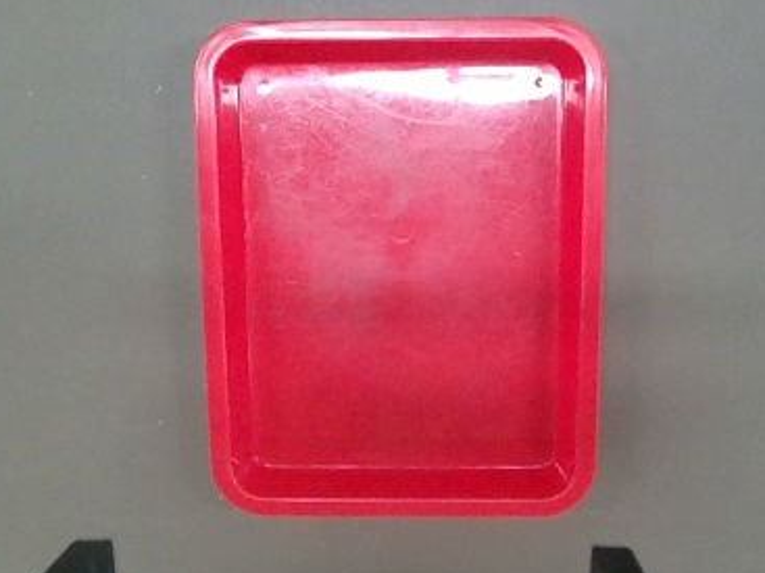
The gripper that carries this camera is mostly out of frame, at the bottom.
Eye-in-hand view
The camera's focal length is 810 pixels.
Could you work out how far sideways the hand must move to line up with the red tray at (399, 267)?

right by 0.4 cm

need the TCP aimed at the red tray, camera frame up or down?
a: up
b: down

a

Along the approach direction, how far is the red tray past the fingertips?
a: 20.8 cm
b: 40.1 cm

b

